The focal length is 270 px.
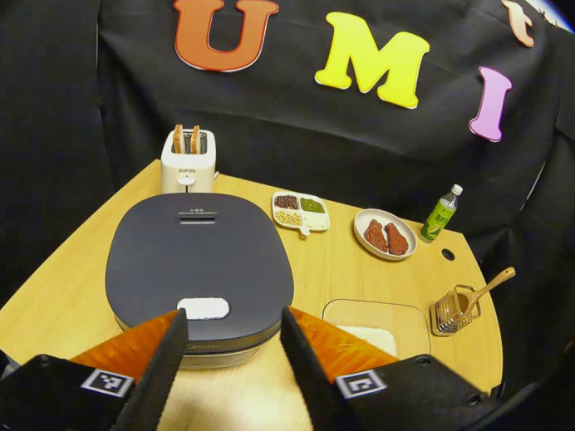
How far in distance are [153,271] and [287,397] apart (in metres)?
0.27

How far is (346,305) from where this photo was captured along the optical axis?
0.46m

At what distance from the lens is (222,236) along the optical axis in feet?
0.96

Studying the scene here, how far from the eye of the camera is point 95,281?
0.36 metres

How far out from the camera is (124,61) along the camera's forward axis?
57.4 cm

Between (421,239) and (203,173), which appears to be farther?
(421,239)

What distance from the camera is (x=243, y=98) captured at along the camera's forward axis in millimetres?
701

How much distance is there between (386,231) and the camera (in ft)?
2.21

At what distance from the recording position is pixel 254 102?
2.324ft

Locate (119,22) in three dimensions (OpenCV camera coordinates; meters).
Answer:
(-0.485, -0.679, 0.473)

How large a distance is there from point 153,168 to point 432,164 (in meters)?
0.88

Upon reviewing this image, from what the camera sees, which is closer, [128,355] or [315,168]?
[128,355]

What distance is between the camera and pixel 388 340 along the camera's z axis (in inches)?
15.81

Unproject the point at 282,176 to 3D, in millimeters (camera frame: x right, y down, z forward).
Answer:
(-13, -143, 851)

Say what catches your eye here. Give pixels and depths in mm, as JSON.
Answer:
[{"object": "cooker", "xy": [199, 267], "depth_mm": 250}, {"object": "toaster", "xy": [188, 164], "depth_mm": 482}]

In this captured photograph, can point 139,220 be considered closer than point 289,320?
No

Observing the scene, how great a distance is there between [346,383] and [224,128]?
802 millimetres

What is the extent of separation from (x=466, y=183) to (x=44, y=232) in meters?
1.43
